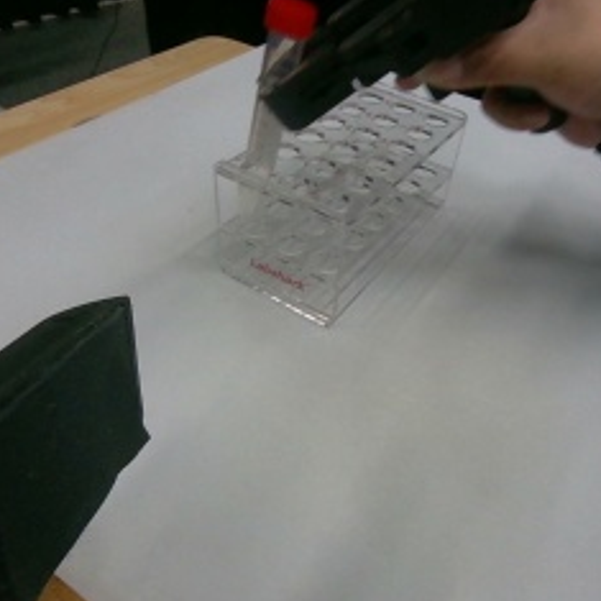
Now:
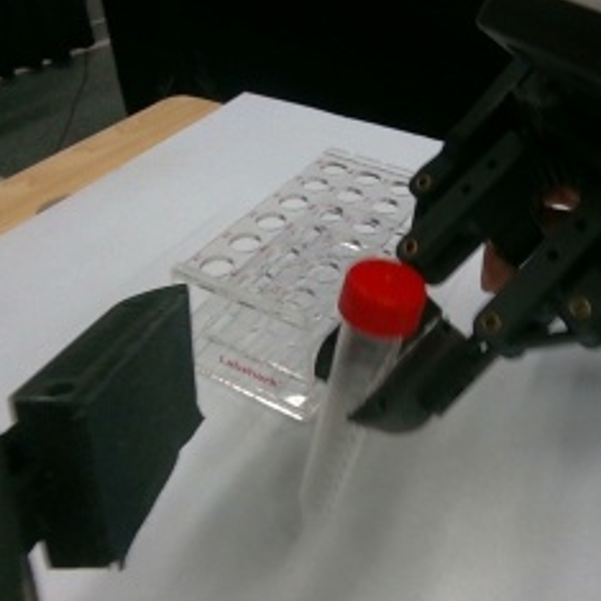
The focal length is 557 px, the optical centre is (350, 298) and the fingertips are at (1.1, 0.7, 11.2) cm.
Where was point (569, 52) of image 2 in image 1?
out of view
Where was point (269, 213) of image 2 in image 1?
[308, 130]
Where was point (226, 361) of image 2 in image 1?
[257, 264]
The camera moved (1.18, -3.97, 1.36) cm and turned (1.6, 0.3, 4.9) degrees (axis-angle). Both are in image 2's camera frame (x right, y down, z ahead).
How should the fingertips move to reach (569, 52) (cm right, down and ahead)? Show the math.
Same point in image 1: out of view, so can't triangulate
Depth by eye ≈ 12.6 cm
Right of the camera = (x - centre x) · depth / focal length = (569 - 350) · 12.6 / 557 = 5.0 cm
Down from the camera = (y - centre y) · depth / focal length = (52 - 298) · 12.6 / 557 = -5.6 cm
From the fingertips = (right, down, depth) - fingertips = (5.0, -5.6, 12.6) - (1.1, 0.7, 11.2) = (3.9, -6.3, 1.4) cm
Between the fingers? no
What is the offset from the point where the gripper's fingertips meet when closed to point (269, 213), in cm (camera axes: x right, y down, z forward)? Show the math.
Same point in image 1: (308, 130)
Lens distortion: small
With the camera's turn undone = (308, 130) rotated by (-1.6, -0.3, -4.9) degrees = (292, 151)
Parallax in y = 151 - 213 = -62 px
Pixels from centre = 151 - 298 = -147 px
Depth = (focal length · move down - pixels from centre · move ahead) / parallax = (557 · (-3.97) - (-147) · 1.36) / (-62) = (-2211.29 - (-199.92)) / (-62) = -2011.37 / (-62) = 32.4 cm
Right of the camera = (x - centre x) · depth / focal length = (269 - 350) · 32.4 / 557 = -4.7 cm
Down from the camera = (y - centre y) · depth / focal length = (213 - 298) · 32.4 / 557 = -4.9 cm
From the fingertips = (right, down, depth) - fingertips = (-4.7, -4.9, 32.4) - (1.1, 0.7, 11.2) = (-5.8, -5.6, 21.2) cm
Between the fingers? no
